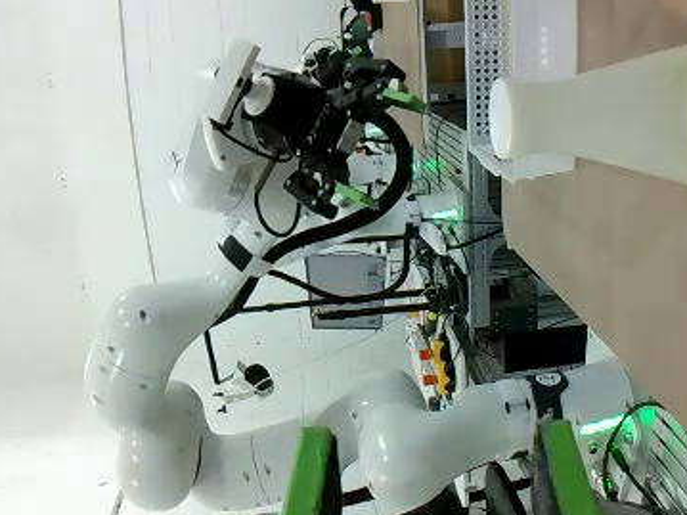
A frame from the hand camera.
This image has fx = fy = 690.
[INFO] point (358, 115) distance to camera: 61.9 cm.
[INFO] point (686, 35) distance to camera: 47.2 cm.
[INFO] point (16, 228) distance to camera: 412.4 cm.
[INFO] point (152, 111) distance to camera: 402.4 cm.
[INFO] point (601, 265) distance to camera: 68.9 cm.
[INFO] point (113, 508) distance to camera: 320.1 cm.
